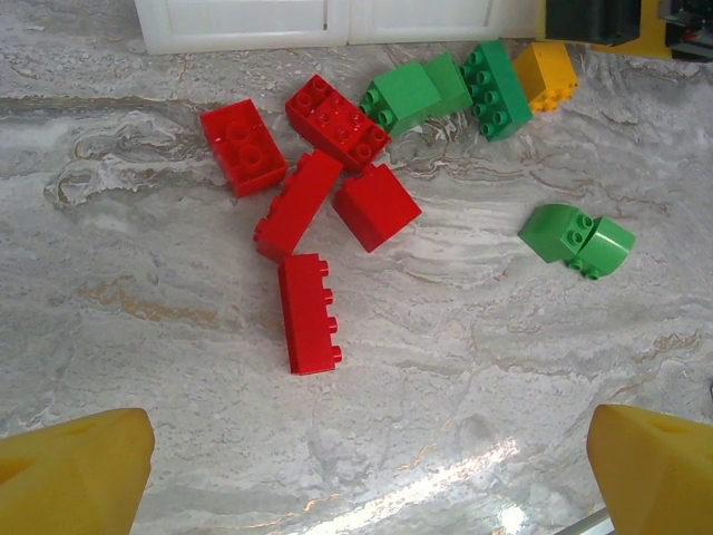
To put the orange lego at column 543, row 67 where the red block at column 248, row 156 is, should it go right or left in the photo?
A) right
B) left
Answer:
B
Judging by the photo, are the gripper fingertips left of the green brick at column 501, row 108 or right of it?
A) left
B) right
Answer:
A
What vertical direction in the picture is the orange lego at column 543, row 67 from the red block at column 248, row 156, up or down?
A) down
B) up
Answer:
B
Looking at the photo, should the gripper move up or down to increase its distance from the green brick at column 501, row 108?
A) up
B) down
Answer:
B
